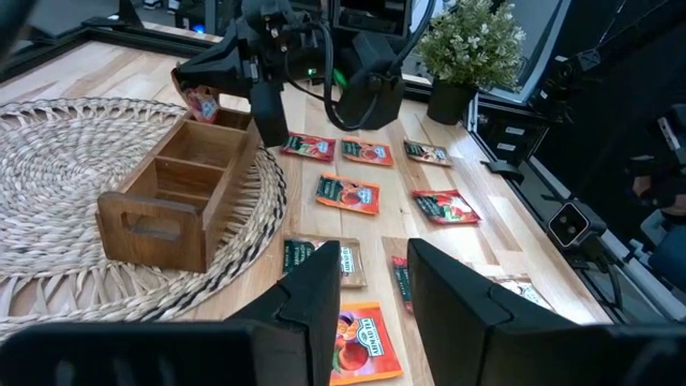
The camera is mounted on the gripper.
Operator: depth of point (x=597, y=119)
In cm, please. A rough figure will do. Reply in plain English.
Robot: Point (x=597, y=119) lies at roughly 207 cm from the camera.
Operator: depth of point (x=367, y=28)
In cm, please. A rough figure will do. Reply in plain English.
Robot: Point (x=367, y=28) lies at roughly 33 cm from the camera.
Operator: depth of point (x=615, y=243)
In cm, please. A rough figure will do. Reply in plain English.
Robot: Point (x=615, y=243) lies at roughly 170 cm from the camera.
